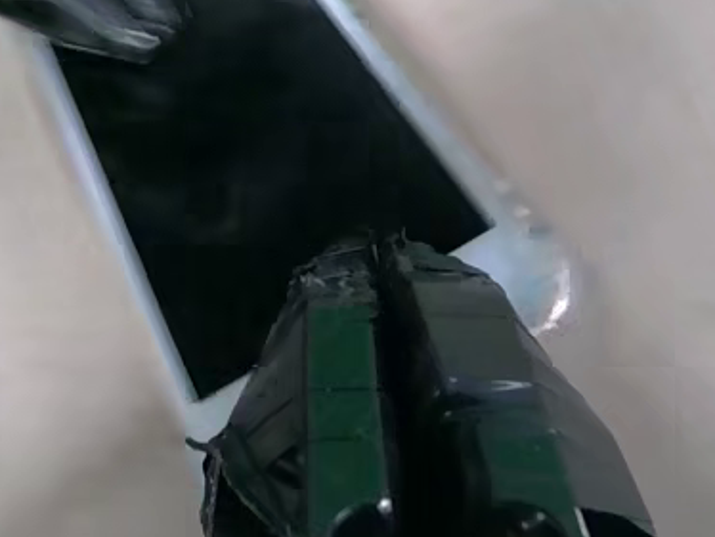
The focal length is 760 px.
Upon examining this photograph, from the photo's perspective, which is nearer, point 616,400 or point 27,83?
point 616,400

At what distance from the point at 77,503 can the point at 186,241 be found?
4.4 cm

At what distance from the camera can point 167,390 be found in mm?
118

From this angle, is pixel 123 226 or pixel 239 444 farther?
pixel 123 226

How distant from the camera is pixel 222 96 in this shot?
131 mm

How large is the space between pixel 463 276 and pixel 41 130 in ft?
0.313

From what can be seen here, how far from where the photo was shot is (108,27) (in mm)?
120

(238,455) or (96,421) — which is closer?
(238,455)

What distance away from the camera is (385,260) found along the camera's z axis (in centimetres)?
9.0

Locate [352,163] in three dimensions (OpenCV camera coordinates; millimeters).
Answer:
(-1, -17, 122)

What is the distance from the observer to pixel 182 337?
0.120 meters

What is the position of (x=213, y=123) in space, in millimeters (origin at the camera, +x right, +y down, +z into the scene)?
(-25, -25, 129)

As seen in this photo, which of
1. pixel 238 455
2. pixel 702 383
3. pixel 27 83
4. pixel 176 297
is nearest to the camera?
pixel 238 455

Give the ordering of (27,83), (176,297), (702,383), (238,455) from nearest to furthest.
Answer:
(238,455) → (702,383) → (176,297) → (27,83)

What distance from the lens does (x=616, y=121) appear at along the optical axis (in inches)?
4.57

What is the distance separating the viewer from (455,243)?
11.4 cm

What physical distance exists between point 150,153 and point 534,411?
89mm

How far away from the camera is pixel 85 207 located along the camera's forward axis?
13.3 centimetres

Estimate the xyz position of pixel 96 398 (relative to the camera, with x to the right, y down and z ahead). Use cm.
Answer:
(-4.2, 2.1, 12.1)

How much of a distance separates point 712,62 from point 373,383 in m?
0.082

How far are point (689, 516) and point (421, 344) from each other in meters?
0.048

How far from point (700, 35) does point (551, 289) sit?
47 mm

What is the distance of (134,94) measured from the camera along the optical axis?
0.135 metres
